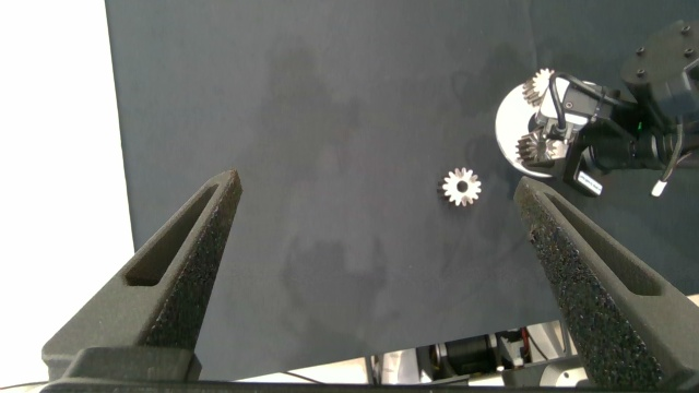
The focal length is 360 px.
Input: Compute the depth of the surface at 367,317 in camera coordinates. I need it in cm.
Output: around 47.2 centimeters
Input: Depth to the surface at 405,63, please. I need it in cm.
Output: around 50.7 centimeters
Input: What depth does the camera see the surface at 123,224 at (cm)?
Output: around 46.0 centimeters
